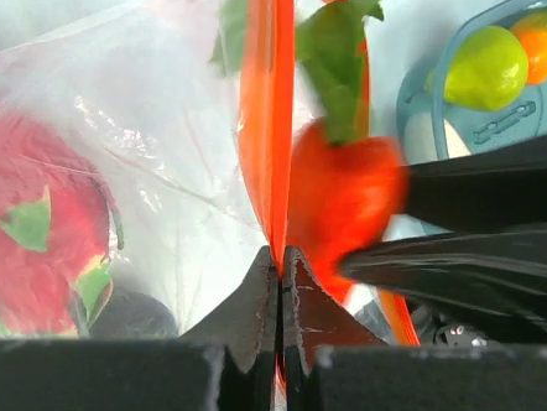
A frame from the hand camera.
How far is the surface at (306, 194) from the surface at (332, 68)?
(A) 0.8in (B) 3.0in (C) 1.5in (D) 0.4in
C

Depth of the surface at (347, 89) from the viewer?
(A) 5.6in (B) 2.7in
A

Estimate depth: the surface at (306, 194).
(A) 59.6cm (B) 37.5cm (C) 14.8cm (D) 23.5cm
C

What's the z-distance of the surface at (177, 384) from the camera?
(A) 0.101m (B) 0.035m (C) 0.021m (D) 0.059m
B

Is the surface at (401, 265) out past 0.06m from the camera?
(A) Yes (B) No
A

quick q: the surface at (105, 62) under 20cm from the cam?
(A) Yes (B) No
B

